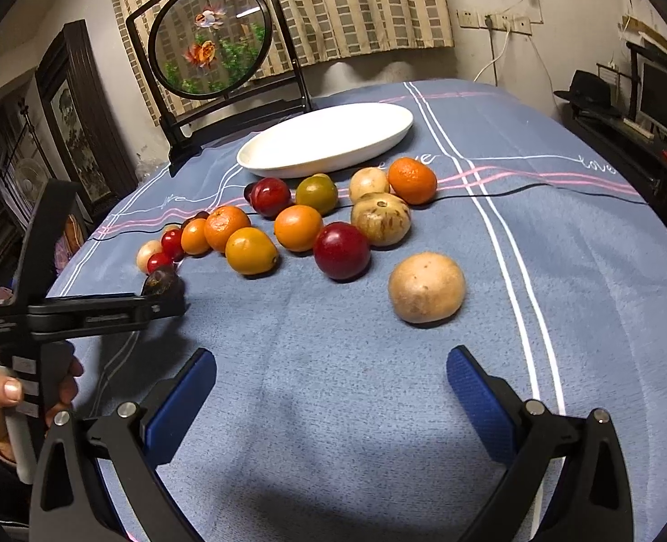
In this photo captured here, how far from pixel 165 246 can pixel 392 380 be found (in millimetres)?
262

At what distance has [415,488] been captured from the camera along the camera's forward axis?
9.1 centimetres

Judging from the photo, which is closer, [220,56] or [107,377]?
[107,377]

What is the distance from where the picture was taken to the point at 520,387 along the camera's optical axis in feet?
0.350

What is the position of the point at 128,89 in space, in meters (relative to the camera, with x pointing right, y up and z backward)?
(-1.155, 1.024, -0.983)

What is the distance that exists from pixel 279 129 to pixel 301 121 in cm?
4.2

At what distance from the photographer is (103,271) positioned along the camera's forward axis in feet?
1.026

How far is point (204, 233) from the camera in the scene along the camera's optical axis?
0.243m

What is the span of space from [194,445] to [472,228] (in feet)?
0.781

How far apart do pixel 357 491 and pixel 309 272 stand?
15.2 cm

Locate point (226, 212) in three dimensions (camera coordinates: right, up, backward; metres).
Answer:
(-0.098, 0.054, -0.239)

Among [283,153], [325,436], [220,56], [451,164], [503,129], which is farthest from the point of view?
[220,56]

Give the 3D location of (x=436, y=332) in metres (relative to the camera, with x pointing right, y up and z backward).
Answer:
(0.057, -0.035, -0.146)

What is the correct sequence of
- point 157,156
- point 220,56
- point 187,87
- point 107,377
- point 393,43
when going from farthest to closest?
point 157,156, point 393,43, point 187,87, point 220,56, point 107,377

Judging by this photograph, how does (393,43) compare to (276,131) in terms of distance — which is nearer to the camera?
(276,131)

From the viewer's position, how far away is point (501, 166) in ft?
0.751

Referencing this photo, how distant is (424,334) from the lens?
0.147 m

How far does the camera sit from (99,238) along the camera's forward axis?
1.333 feet

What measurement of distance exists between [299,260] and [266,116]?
46.6cm

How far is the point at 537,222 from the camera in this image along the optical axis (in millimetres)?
173

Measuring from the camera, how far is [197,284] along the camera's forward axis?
236mm

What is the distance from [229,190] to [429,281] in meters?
0.311

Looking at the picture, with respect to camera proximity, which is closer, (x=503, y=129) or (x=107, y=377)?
(x=107, y=377)
